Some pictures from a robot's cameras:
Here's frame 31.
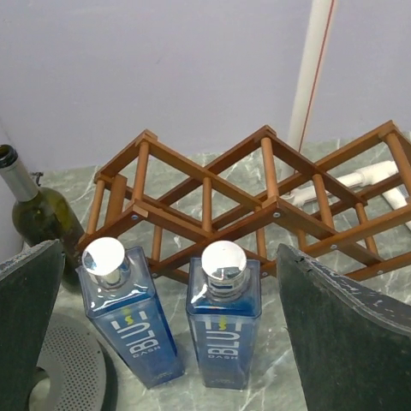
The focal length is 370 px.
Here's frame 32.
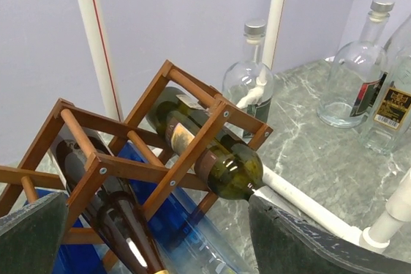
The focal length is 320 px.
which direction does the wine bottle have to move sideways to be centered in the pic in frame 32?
Right.
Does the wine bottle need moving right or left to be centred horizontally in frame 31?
Right.
